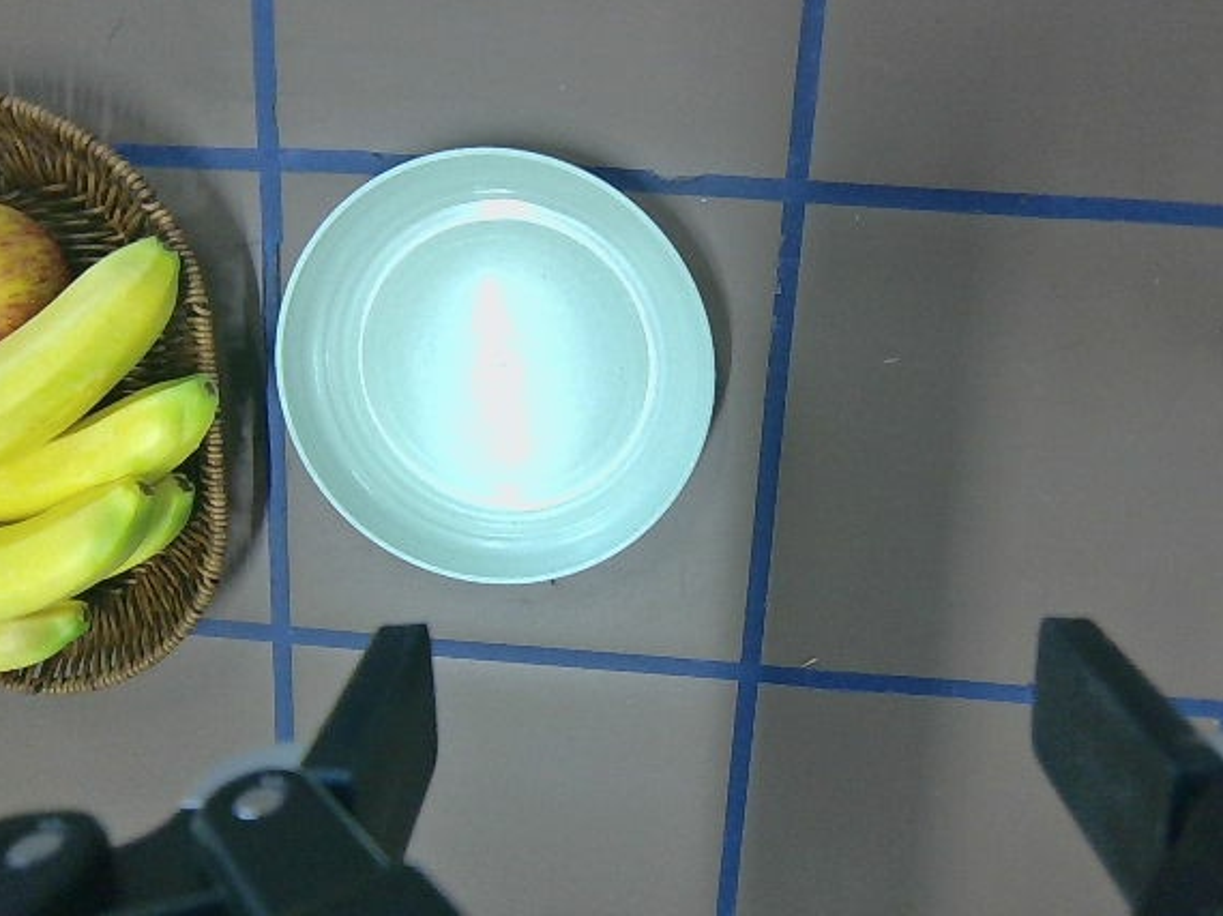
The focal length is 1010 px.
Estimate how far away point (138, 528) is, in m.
0.421
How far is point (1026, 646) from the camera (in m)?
0.490
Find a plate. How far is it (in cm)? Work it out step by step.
Position in the image: (498, 352)
Opposite edges: (277, 365), (713, 365)
Apparent span = 713 − 277 = 436 px
True span ≈ 19.4 cm
Distance = focal length × true span / apparent span = 1010 × 19.4 / 436 = 44.9 cm
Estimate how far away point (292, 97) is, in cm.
44.5
